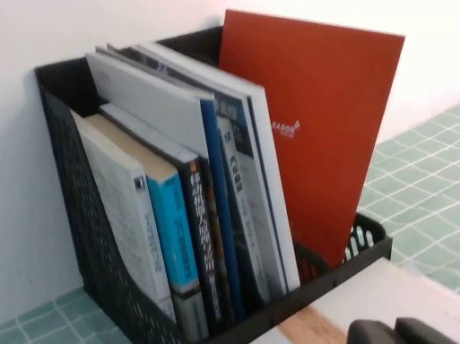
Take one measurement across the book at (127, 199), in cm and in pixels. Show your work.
True span ≈ 16.4 cm
Opposite edges: (106, 137), (166, 313)
Span in pixels = √((166 - 106)² + (313 - 137)²) = 186 px
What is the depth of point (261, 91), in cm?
39.8
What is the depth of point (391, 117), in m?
0.896
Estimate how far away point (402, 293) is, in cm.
51.6
